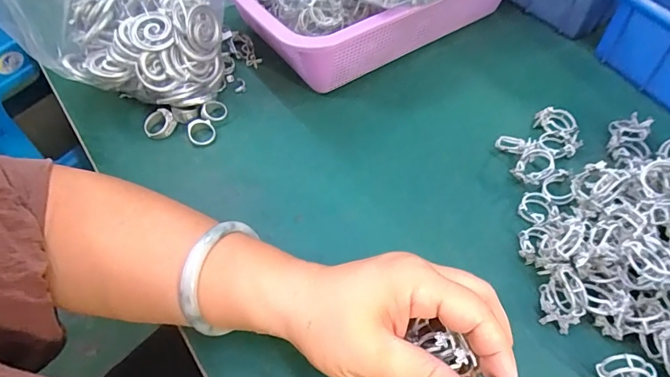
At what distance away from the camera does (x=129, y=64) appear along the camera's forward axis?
0.360 m

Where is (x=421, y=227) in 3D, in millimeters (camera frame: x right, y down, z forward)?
(67, 30, 321)

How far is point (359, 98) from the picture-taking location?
0.408 meters

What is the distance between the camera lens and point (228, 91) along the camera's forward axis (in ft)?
1.344

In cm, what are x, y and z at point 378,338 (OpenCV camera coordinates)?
(2.0, 7.0, 19.5)

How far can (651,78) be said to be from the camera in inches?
15.07

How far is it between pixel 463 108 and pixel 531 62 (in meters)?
0.101

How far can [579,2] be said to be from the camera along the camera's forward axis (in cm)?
42.7

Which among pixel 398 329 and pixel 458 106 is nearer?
pixel 398 329

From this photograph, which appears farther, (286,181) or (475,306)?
(286,181)

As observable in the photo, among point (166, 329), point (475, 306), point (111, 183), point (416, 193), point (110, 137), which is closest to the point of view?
point (475, 306)

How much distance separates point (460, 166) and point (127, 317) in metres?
0.274

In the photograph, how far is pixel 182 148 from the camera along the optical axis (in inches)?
14.53

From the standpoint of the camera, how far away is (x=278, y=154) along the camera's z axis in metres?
0.362

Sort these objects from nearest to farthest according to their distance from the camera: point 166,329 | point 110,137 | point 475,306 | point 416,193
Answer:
point 475,306
point 416,193
point 110,137
point 166,329

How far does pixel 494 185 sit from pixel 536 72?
0.150m

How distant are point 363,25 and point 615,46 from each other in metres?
0.261

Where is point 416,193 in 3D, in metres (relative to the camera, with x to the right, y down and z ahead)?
(0.067, 0.004, 0.343)

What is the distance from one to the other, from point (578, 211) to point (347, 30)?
0.711 ft

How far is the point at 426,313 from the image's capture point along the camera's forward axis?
202mm

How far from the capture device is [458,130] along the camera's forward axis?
1.250ft

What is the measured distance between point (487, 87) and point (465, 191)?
0.415ft
